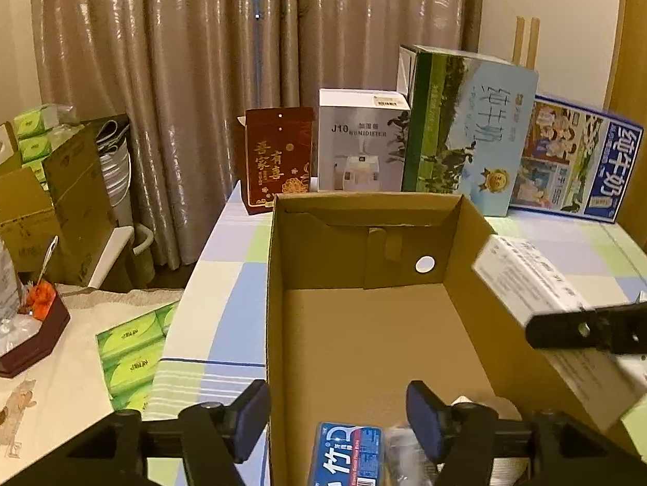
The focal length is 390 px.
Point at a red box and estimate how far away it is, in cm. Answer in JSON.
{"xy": [278, 157], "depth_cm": 56.1}
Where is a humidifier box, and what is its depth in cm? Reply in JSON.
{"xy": [363, 142], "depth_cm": 54.5}
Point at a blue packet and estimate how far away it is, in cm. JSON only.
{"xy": [348, 455], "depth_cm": 27.3}
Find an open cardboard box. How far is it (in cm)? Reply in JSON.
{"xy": [366, 328], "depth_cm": 42.5}
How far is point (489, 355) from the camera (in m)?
0.370
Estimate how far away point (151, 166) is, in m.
1.382
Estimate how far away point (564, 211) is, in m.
0.661
